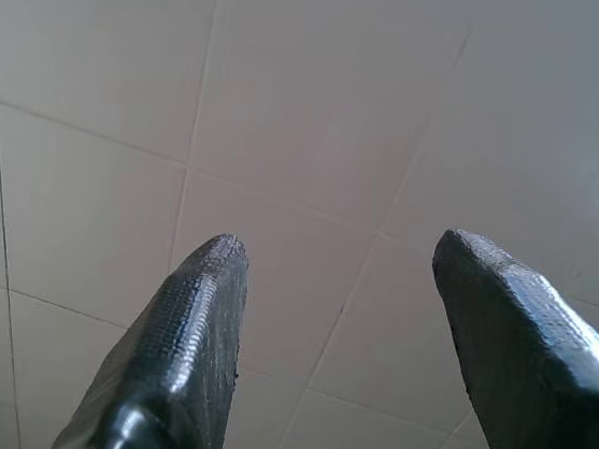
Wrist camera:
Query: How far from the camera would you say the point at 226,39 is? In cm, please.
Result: 34.3 centimetres
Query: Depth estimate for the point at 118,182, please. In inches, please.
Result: 16.8 inches
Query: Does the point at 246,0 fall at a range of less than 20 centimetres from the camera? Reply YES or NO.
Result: NO
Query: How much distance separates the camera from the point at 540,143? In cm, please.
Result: 35.3 centimetres
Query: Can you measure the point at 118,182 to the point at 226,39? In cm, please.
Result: 17.9 centimetres
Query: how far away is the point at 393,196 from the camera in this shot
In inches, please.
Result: 15.5 inches
